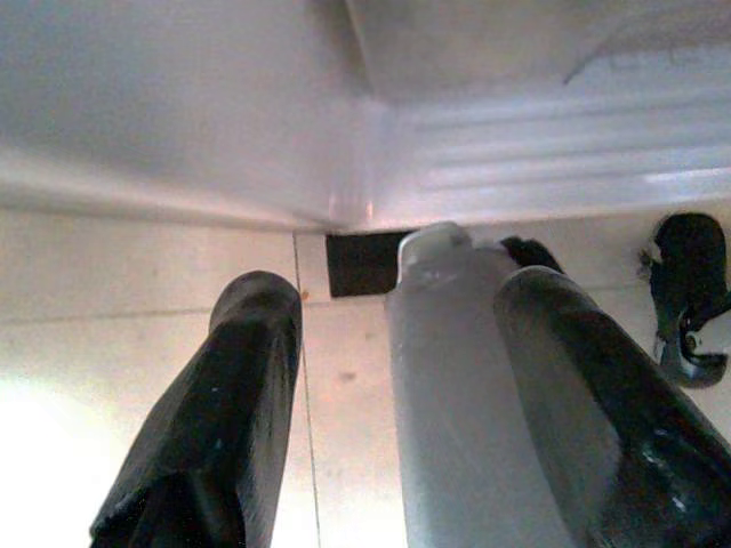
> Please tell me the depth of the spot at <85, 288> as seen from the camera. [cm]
Maybe 57.5 centimeters.
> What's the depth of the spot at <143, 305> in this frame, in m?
The spot at <143, 305> sits about 0.570 meters away.
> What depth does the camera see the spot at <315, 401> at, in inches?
It's 23.2 inches away.
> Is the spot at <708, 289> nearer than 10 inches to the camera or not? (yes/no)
no
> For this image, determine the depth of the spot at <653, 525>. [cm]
5.7 centimeters.
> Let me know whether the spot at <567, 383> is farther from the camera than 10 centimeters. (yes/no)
no
